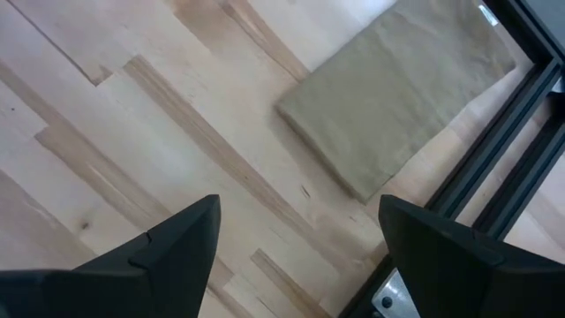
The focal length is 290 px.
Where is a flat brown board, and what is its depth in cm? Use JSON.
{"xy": [398, 97], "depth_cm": 27.7}
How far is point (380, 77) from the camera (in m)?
0.275
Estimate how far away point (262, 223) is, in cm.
24.6
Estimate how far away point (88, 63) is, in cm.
22.7
